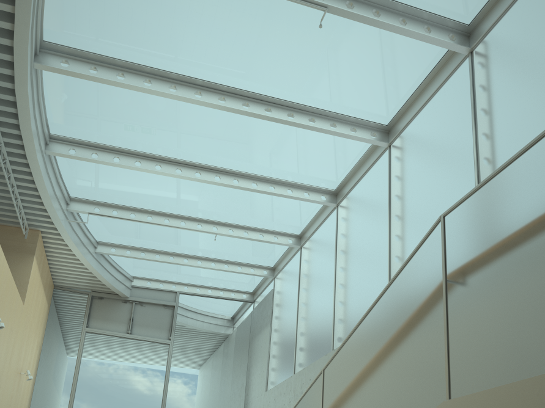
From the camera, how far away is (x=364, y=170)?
8.25m

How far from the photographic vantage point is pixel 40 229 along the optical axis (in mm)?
9413

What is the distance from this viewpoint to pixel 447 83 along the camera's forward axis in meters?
6.55

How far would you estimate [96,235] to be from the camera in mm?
10694

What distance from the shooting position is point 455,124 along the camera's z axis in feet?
20.1

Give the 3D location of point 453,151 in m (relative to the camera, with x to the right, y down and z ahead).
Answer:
(1.96, -0.54, 5.99)

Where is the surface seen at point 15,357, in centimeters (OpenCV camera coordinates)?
(-432, 250, 841)

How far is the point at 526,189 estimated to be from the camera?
7.47 feet

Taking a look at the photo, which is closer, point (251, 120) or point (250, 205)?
point (251, 120)

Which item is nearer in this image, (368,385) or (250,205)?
(368,385)

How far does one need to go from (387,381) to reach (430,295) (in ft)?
1.92

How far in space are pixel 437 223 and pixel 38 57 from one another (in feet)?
17.4

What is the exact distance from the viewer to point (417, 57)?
21.7 ft

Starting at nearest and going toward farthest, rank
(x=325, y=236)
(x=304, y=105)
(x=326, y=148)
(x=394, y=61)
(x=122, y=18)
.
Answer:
1. (x=122, y=18)
2. (x=394, y=61)
3. (x=304, y=105)
4. (x=326, y=148)
5. (x=325, y=236)

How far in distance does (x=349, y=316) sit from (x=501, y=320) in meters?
5.39

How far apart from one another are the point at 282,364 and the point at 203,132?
4659 mm

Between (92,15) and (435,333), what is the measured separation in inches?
204

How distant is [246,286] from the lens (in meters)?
13.0

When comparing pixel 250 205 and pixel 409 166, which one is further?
pixel 250 205

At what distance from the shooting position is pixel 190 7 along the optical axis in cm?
610

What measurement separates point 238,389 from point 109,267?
13.5 ft

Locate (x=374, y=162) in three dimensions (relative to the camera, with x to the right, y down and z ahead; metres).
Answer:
(1.47, -0.57, 7.99)

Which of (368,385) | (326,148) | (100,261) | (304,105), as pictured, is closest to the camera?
(368,385)
